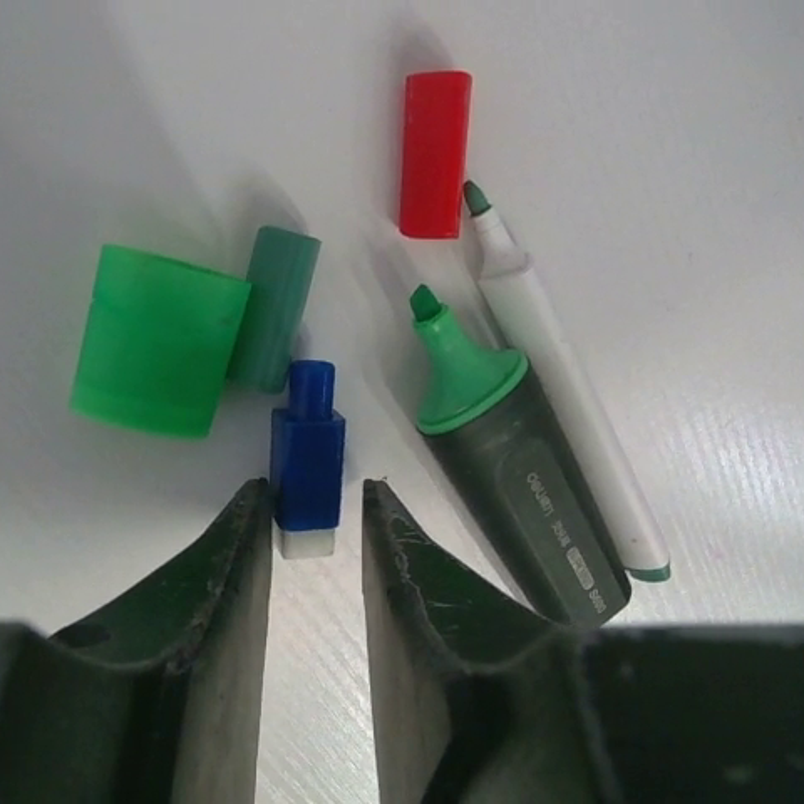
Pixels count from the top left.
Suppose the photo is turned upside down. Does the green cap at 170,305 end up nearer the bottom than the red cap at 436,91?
no

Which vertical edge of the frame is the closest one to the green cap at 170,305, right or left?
left

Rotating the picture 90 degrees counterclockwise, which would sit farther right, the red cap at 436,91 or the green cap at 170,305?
the green cap

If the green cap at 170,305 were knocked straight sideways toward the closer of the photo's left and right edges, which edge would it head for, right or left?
left

